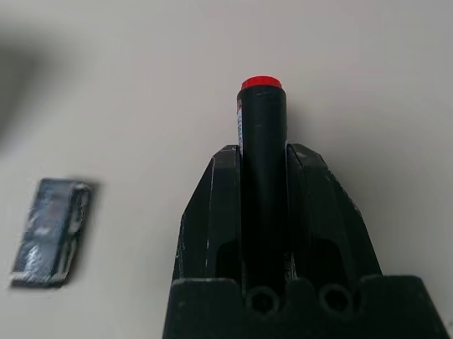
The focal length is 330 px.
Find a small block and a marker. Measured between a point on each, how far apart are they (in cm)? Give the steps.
Small block: at (54, 231), depth ~ 13.1 cm
Marker: at (261, 139), depth ~ 11.6 cm
Gap in the image plane ~ 9.0 cm
Depth gap = 13.1 - 11.6 = 1.5 cm
Straight-line distance = sqrt(gap in the image plane**2 + depth gap**2) = sqrt(9.0**2 + 1.5**2) = 9.1 cm
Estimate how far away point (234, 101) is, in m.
0.17
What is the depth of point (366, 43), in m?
0.18
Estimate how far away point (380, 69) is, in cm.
18.0
